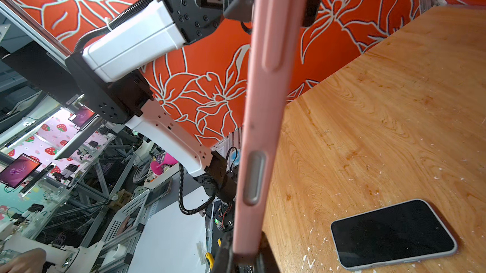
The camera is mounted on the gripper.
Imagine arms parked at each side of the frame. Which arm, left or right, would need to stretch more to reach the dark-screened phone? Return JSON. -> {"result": "left"}
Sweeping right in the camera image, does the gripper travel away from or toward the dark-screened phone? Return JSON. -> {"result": "toward"}
